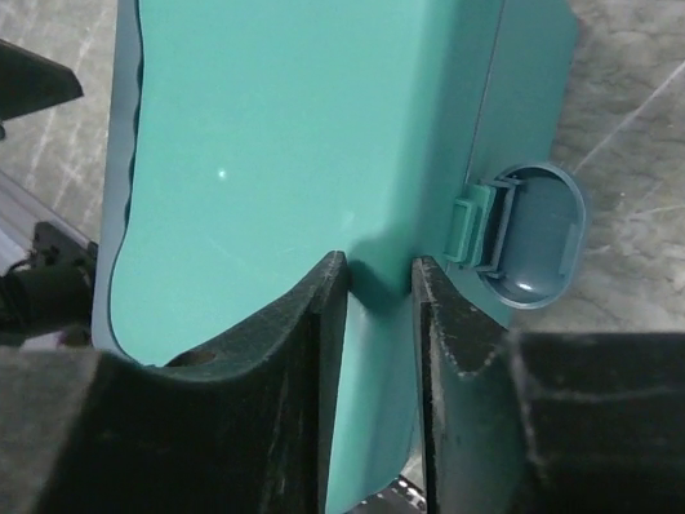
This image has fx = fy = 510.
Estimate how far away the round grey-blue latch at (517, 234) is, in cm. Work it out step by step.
True span: about 4.7 cm
Edges: (504, 303), (532, 165)
Span in the image = sqrt((532 - 504)^2 + (303 - 165)^2) = 141 px
Depth = focal length * true span / span in the image = 510 * 4.7 / 141 = 17.0 cm
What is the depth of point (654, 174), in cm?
24.8
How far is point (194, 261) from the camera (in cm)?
18.6
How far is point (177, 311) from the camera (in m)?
0.19
